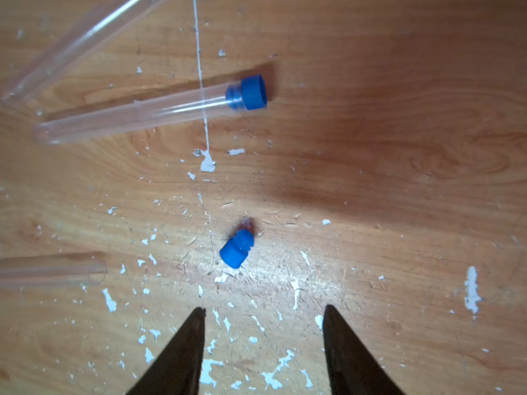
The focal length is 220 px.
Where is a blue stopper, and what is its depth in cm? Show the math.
Pixel: (234, 252)
Endpoints: (228, 240), (247, 255)
Size in pixels = sqrt((247 - 228)**2 + (255 - 240)**2) = 24 px
True size ~ 1.5 cm
Depth = focal length * true size / size in pixels = 220 * 1.5 / 24 = 13.8 cm
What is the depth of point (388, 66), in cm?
11.6
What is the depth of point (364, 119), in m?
0.12
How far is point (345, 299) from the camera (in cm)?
14.5
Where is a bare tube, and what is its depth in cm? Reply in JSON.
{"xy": [102, 23], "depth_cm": 13.8}
